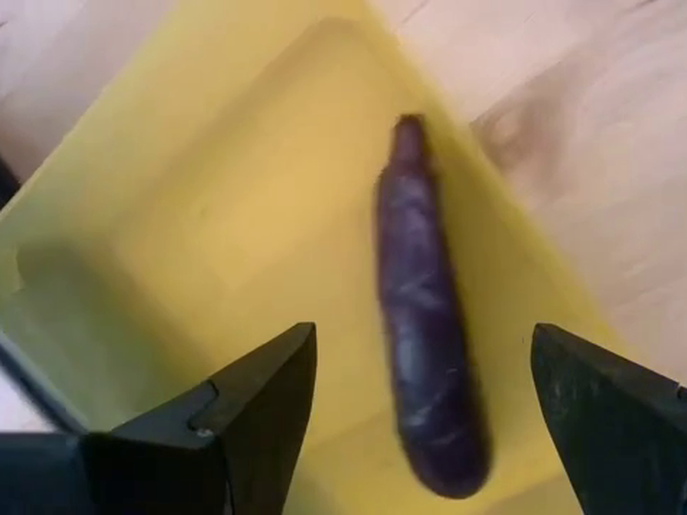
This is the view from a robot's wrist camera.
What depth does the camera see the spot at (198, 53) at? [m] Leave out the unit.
0.210
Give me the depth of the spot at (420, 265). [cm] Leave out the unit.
18.0
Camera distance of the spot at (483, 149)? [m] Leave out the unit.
0.192
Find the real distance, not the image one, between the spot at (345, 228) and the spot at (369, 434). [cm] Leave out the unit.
11.3
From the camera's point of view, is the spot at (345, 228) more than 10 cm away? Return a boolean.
true
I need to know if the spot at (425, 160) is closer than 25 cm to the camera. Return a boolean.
true
